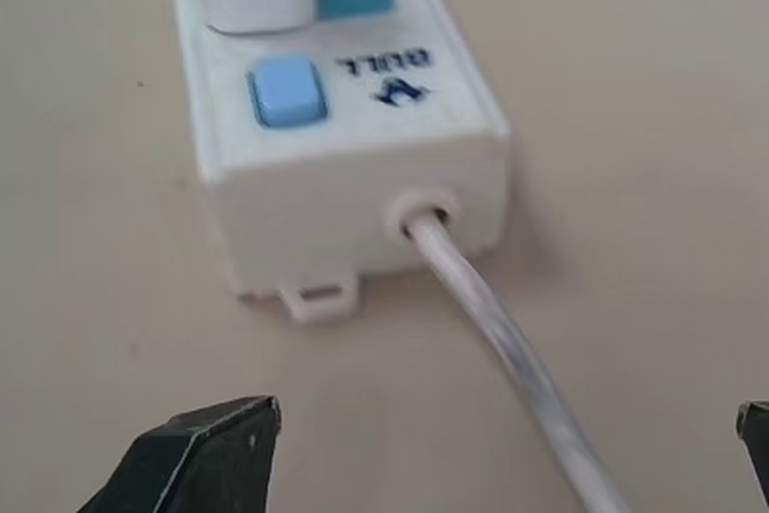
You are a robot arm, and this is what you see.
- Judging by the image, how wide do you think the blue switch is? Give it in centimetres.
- about 1.3 centimetres
